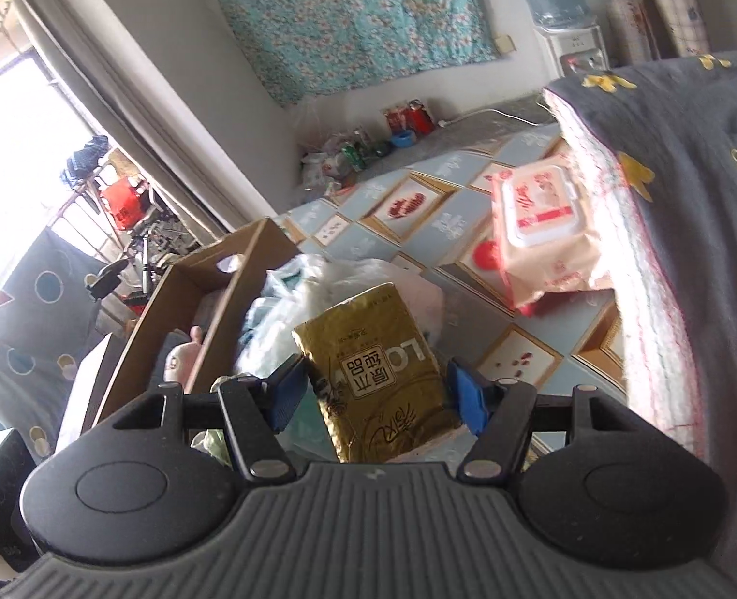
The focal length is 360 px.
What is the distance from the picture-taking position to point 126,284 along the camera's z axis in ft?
7.244

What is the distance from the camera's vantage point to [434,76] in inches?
61.44

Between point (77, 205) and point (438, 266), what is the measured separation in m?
2.821

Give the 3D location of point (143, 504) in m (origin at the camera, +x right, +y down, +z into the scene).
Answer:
(-0.037, 0.034, 0.044)

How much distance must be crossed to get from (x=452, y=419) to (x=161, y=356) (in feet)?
1.900

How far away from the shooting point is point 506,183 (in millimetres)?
390

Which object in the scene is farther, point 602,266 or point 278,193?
point 278,193

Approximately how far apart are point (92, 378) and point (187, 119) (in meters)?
1.245

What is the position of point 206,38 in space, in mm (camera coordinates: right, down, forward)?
(-865, -1349, 1396)

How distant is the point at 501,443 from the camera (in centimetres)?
6.7

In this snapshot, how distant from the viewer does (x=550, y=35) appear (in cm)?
103.9

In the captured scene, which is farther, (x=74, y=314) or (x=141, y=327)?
(x=74, y=314)

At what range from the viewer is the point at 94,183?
1969 millimetres

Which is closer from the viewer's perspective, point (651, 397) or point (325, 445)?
point (651, 397)

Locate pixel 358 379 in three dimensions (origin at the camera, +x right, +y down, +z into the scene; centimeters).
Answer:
(-0.4, 2.9, 12.7)

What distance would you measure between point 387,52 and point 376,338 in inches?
72.57

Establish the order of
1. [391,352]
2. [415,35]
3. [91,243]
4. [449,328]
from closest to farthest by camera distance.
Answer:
[391,352] < [449,328] < [415,35] < [91,243]

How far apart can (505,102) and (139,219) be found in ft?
7.392

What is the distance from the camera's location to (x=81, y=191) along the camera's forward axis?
1902 mm

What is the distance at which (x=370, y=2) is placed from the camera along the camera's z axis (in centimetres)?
128.9

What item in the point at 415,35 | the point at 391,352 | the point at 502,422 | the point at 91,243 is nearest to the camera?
the point at 502,422

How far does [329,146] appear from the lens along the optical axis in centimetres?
188.2

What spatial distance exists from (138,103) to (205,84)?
357mm
